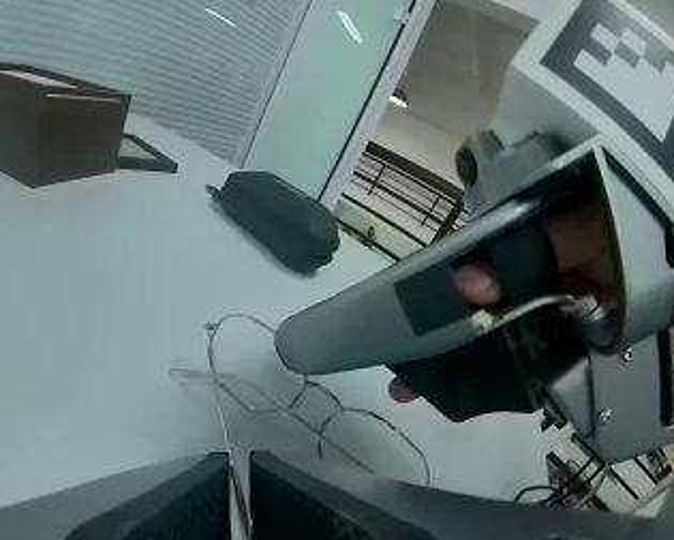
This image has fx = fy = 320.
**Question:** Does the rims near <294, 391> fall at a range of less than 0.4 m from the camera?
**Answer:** yep

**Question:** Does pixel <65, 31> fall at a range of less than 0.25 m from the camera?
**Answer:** nope

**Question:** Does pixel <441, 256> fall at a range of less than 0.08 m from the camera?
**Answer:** nope

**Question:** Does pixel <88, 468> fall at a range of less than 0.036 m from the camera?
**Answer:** nope

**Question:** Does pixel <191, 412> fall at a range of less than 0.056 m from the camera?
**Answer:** nope

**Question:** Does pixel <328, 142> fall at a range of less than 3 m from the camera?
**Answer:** yep

